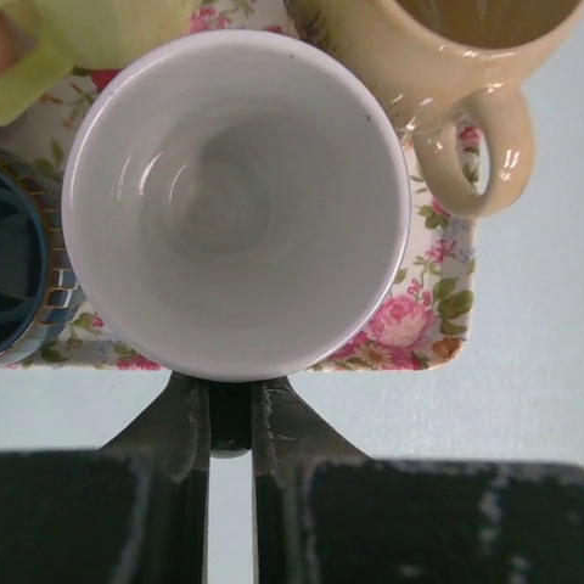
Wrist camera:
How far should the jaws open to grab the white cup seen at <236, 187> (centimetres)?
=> About 6.4cm across.
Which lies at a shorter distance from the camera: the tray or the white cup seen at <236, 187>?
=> The white cup is in front.
